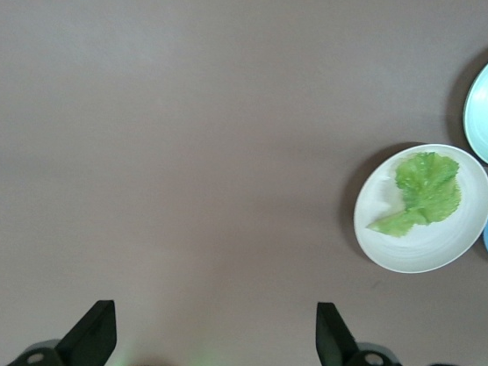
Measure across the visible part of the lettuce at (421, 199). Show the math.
Actual span ≈ 14.4 cm
Opposite edges: (403, 235), (443, 156)
Apparent span = √((443 − 403)² + (235 − 156)²) = 89 px
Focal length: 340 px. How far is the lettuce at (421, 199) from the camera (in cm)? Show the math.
Distance = focal length × actual span ÷ apparent span = 340 × 14.4 ÷ 89 = 55.0 cm
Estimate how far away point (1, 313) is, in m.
0.63
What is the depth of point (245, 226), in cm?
58.6
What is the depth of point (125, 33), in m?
0.49
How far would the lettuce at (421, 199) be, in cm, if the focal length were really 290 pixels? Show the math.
Distance = focal length × actual span ÷ apparent span = 290 × 14.4 ÷ 89 = 46.9 cm
